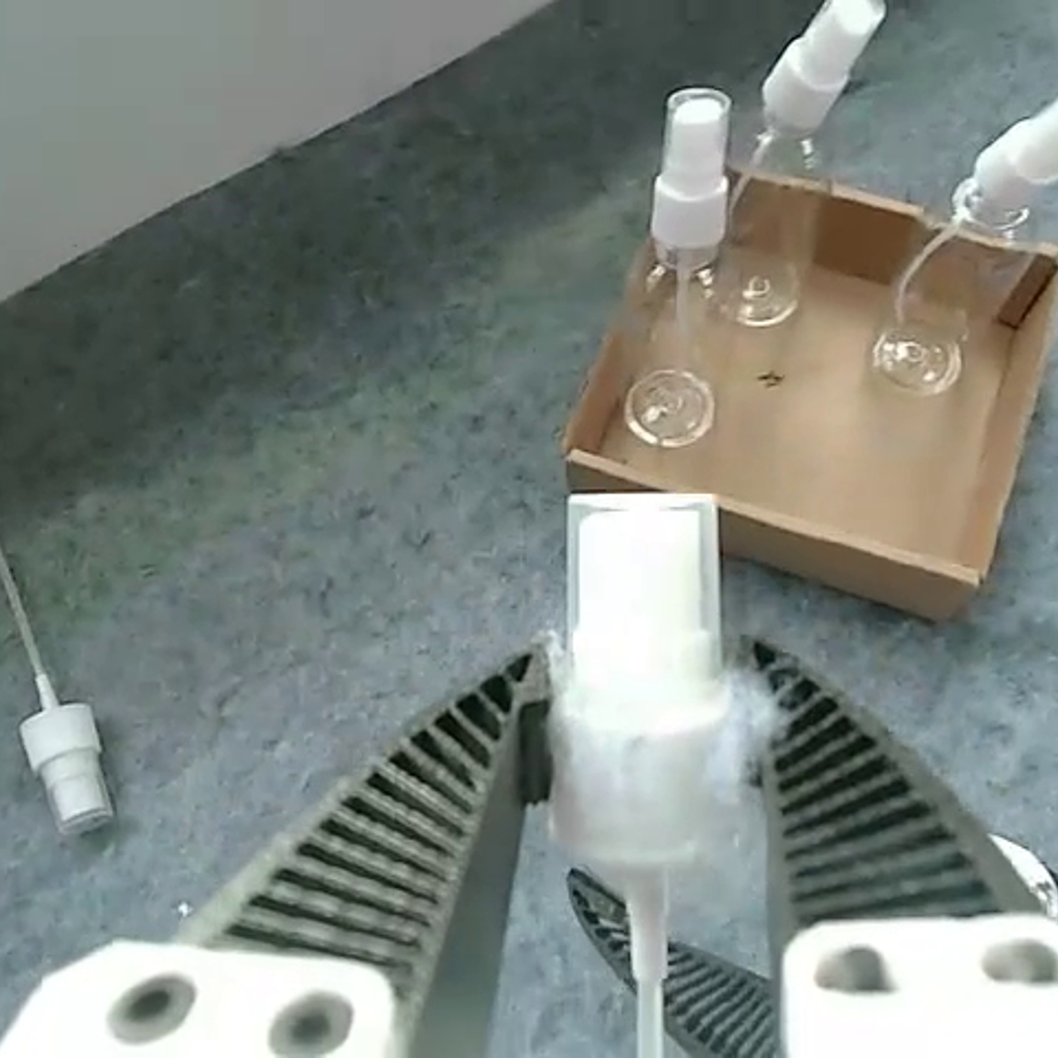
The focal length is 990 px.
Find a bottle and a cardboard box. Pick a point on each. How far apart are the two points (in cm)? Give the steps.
Bottle: pixel (951, 287), depth: about 37.9 cm
Cardboard box: pixel (858, 486), depth: about 39.3 cm
Difference in the image plane: about 8.1 cm
Depth difference = 39.3 - 37.9 = 1.4 cm
Straight-line distance = sqrt(difference in the image plane^2 + depth difference^2) = sqrt(8.1^2 + 1.4^2) = 8.2 cm
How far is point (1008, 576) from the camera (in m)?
0.379
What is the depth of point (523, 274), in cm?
44.0
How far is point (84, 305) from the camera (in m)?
0.436
